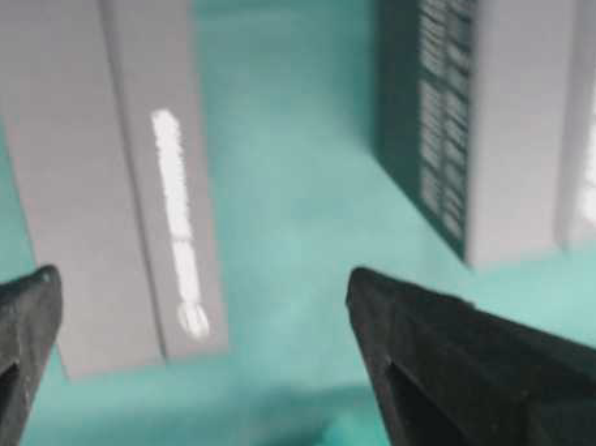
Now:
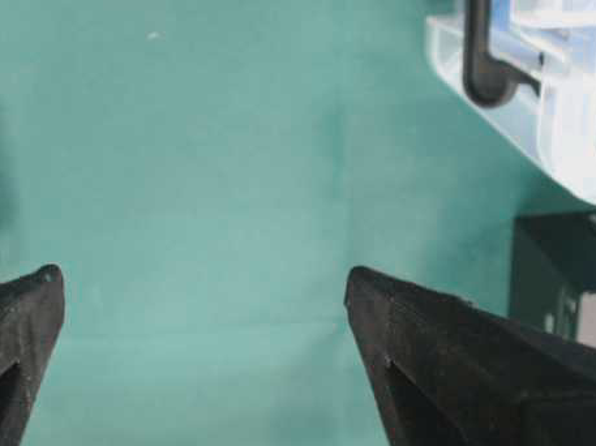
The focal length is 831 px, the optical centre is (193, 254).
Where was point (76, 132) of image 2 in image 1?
out of view
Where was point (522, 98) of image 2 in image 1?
out of view
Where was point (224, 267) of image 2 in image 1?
out of view
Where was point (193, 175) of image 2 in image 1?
out of view
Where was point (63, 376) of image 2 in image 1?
out of view
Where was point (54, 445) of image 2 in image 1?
out of view
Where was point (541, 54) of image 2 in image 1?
out of view
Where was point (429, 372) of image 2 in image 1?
on the gripper
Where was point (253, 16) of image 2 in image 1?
out of view
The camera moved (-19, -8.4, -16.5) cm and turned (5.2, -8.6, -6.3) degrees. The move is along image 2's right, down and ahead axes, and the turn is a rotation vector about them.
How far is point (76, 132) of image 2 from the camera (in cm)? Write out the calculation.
Match in image 1: out of view, so can't triangulate
Estimated depth ≈ 41.3 cm
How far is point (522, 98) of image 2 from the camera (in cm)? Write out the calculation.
Match in image 1: out of view, so can't triangulate
Estimated depth ≈ 30.3 cm
